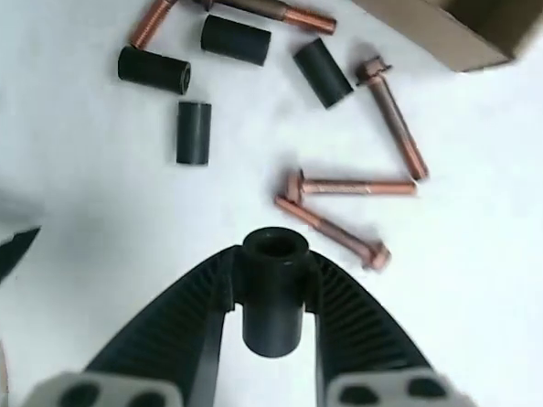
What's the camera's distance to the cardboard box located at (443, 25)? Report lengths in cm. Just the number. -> 17.6
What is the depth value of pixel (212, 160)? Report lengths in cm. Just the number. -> 23.4
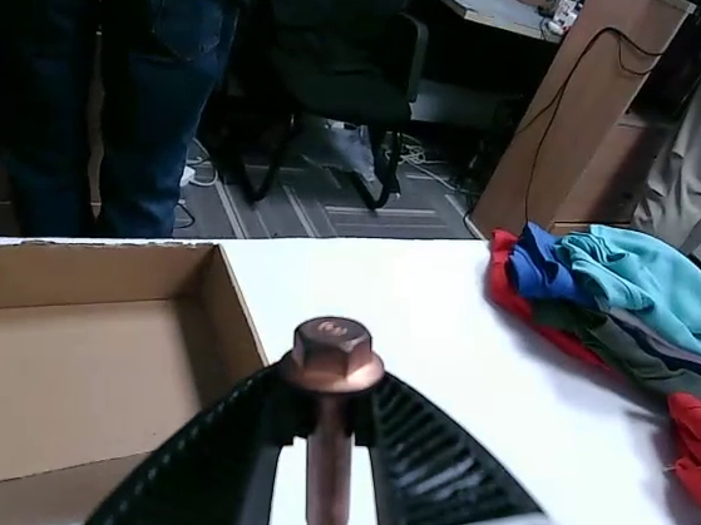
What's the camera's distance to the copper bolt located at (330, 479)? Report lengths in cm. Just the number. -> 13.3
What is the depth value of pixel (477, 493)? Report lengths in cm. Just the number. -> 8.6
